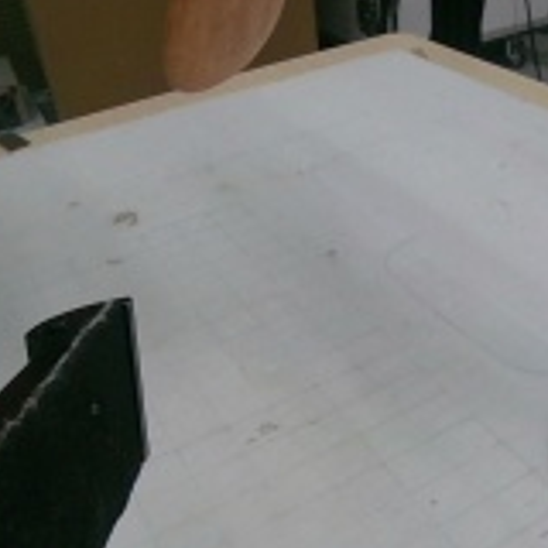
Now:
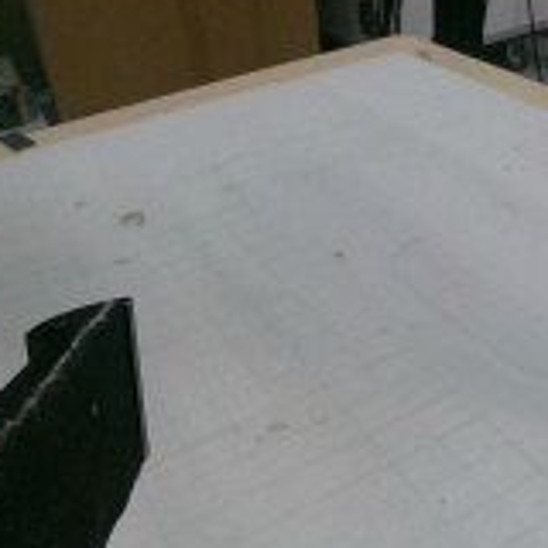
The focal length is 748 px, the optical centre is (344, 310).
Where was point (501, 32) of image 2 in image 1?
[499, 29]
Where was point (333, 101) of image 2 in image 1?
[329, 99]
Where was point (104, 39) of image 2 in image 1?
[102, 38]
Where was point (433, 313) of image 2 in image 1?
[426, 312]
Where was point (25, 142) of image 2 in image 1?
[19, 142]
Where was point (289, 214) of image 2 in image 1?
[283, 212]
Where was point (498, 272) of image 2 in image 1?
[492, 270]
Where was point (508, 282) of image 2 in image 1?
[502, 280]
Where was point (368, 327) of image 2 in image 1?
[361, 326]
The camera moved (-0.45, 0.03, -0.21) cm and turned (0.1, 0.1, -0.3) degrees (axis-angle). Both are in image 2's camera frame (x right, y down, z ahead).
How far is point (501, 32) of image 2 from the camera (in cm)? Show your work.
Same point in image 1: (499, 29)
Lens distortion: small
With the camera's turn undone = (499, 29) rotated by (-0.1, -0.1, 0.3) degrees = (499, 31)
Shift in x = 499 − 501 = -2 px, too small to triangulate
Depth by eye ≈ 245.0 cm
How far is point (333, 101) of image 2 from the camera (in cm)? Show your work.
Same point in image 1: (329, 99)
Lens distortion: small
With the camera's turn undone = (329, 99) rotated by (-0.1, -0.1, 0.3) degrees = (329, 100)
Shift in x = 329 − 333 = -4 px, too small to triangulate
Depth by eye ≈ 66.5 cm
